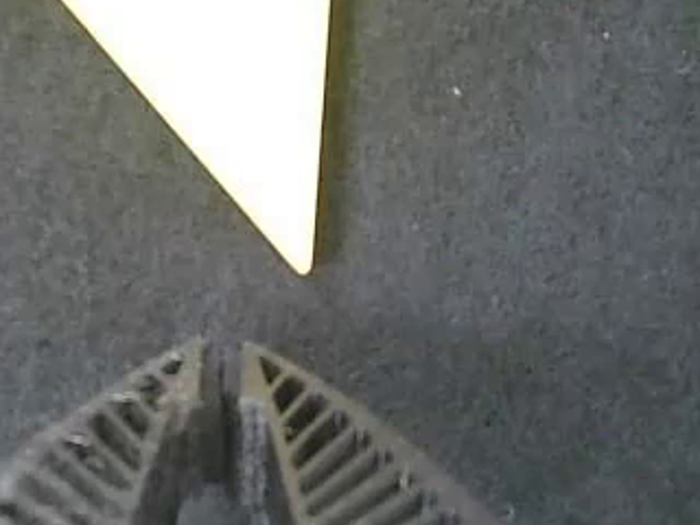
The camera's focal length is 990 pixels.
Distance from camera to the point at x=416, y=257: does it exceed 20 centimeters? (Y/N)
N
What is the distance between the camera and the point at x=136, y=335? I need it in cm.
13.6 centimeters
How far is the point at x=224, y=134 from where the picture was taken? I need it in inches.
5.4 inches
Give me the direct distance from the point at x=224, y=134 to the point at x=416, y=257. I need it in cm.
3.2 centimeters
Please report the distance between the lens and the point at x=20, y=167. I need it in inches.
5.4 inches
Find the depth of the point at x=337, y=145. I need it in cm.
14.0 centimeters
